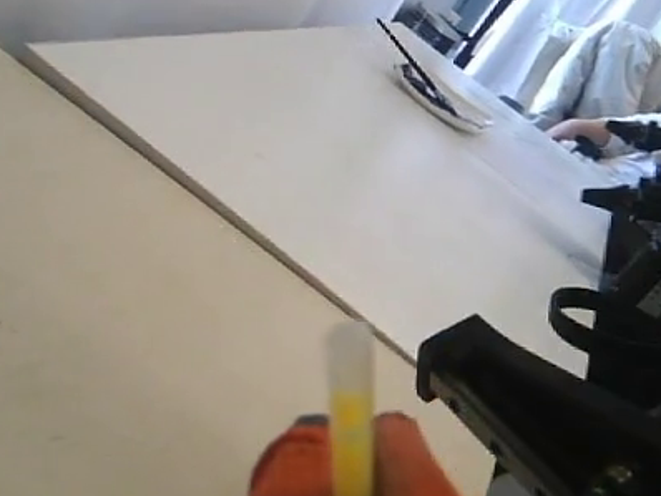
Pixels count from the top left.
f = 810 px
Q1. Can you tell how far the surface at (87,244) is from the camera? Spell it out.
A1. fifty-six centimetres

Q2. How far is the surface at (411,239) from where the picture was taken? Spell it out.
A2. eighty-five centimetres

Q3. Distance of the surface at (379,171) relative to the surface at (87,244)? Spell it out.
A3. forty-seven centimetres

Q4. depth from camera for the surface at (170,198)
Spell it out.
A4. sixty-seven centimetres

Q5. Depth-wise, which is further back, the surface at (195,393) or the surface at (379,171)?
A5. the surface at (379,171)

Q6. Depth reading at the surface at (298,340)? Spell it out.
A6. sixty centimetres

Q7. At what distance from the camera does the surface at (366,65) appear? Spell it out.
A7. one hundred thirty-two centimetres

